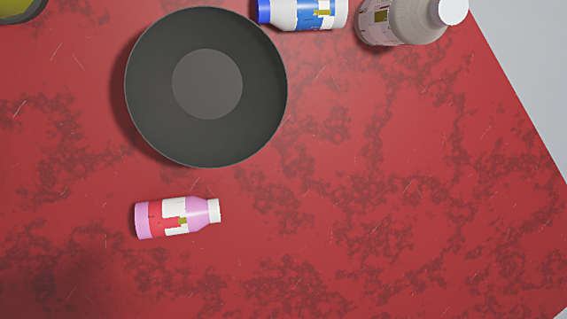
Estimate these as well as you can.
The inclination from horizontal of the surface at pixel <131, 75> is 78°.
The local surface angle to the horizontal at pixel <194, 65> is 0°.
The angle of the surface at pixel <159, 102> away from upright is 34°.
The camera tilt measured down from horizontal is 70°.
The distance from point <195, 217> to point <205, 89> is 6.0 inches.
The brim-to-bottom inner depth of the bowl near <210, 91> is 3.1 inches.
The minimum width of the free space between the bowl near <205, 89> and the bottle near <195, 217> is 2.7 inches.
